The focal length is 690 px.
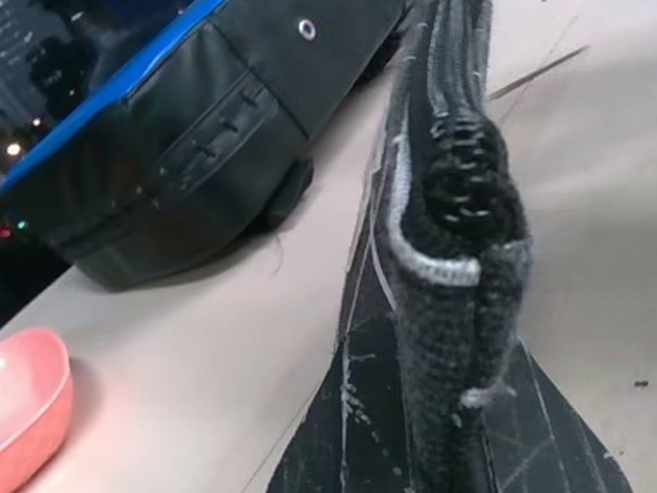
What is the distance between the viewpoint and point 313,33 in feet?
1.509

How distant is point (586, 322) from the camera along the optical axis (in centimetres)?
21.2

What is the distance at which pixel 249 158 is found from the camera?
406mm

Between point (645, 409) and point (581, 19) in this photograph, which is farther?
point (581, 19)

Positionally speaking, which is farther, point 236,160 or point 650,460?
point 236,160

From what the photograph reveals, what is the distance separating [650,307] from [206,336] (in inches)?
9.05

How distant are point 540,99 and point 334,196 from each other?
13.4 cm

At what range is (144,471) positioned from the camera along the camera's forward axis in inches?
11.29

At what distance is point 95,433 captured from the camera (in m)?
0.341

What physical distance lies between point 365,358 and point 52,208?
43.0 centimetres

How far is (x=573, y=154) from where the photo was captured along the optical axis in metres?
0.309

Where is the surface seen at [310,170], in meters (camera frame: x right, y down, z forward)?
(-0.011, -0.048, 0.443)

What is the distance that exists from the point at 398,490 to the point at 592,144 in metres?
0.281

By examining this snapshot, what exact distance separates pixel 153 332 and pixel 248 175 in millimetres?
108

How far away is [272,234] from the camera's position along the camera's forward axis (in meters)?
0.434

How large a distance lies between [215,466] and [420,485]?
0.218 meters

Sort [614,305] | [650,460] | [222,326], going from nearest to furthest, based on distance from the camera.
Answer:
[650,460]
[614,305]
[222,326]

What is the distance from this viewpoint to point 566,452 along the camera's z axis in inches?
2.45

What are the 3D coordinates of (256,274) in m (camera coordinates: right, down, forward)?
(-0.041, 0.016, 0.396)

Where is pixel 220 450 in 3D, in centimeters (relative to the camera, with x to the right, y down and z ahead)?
(-4.3, 8.1, 26.8)

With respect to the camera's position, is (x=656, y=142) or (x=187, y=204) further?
(x=187, y=204)

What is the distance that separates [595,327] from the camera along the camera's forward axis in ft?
0.683

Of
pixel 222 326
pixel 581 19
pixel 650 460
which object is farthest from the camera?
pixel 581 19
